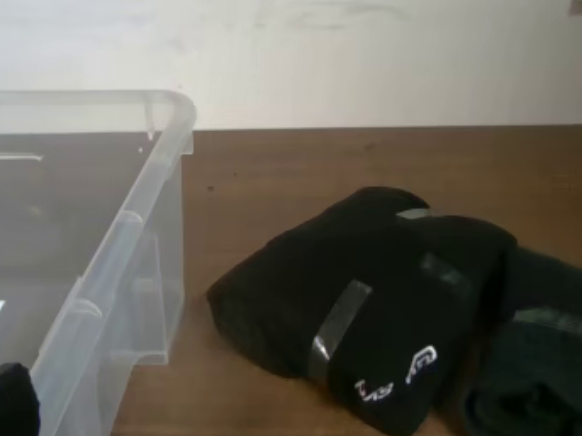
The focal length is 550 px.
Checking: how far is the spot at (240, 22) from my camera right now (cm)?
56.0 cm.
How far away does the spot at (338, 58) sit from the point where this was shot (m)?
0.584 m.
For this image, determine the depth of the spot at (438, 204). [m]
0.486 m.
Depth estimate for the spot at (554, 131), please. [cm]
62.3 cm.
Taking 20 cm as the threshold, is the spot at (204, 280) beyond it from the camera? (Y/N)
Y.
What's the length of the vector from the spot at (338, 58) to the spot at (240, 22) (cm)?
11.1 cm.
